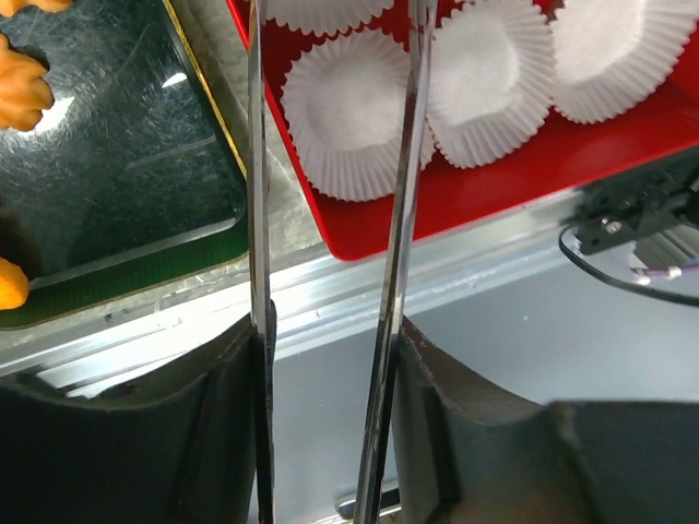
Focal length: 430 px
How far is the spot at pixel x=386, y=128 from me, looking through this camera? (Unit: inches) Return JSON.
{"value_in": 8.6}

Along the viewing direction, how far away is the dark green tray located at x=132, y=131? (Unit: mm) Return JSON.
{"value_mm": 202}

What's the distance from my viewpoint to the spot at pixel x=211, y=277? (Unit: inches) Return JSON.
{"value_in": 10.9}

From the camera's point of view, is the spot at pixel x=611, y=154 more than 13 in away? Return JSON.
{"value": false}

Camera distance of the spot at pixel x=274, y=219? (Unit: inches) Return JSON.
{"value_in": 10.1}

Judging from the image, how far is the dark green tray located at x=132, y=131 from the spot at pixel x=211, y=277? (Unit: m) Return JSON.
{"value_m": 0.105}

